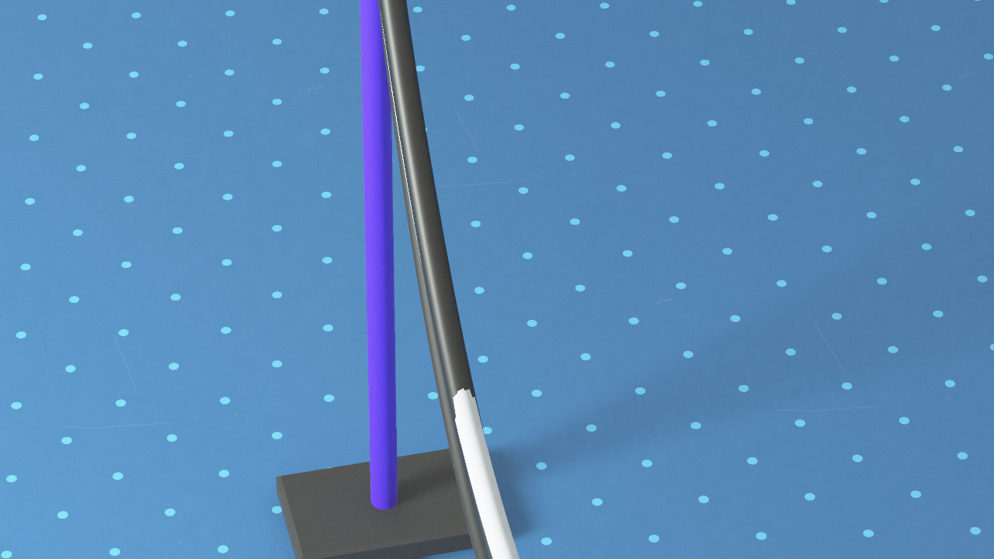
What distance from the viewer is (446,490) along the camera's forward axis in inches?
84.41

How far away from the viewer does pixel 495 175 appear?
2.35 metres

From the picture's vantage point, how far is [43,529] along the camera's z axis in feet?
7.03

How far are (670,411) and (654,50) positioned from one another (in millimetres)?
299

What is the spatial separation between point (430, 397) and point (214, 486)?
0.421ft

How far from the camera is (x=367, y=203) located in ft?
6.56

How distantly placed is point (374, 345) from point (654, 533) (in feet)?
0.62

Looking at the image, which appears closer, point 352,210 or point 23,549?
point 23,549

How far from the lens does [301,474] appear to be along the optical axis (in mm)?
2152

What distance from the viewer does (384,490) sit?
2124 millimetres

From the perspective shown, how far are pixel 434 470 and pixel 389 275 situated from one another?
6.31 inches

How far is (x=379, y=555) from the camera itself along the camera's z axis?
211.9 cm

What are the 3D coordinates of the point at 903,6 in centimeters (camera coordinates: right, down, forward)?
(23.6, -15.9, 246.4)

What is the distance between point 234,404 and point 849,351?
1.070 feet

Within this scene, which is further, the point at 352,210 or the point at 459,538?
the point at 352,210

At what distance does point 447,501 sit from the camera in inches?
84.18

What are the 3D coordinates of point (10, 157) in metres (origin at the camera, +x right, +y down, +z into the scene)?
(-0.271, -0.068, 2.359)

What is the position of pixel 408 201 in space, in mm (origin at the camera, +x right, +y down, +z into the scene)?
(-40, -35, 1894)

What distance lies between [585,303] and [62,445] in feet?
0.96

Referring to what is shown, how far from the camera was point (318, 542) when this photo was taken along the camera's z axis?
211.6 centimetres
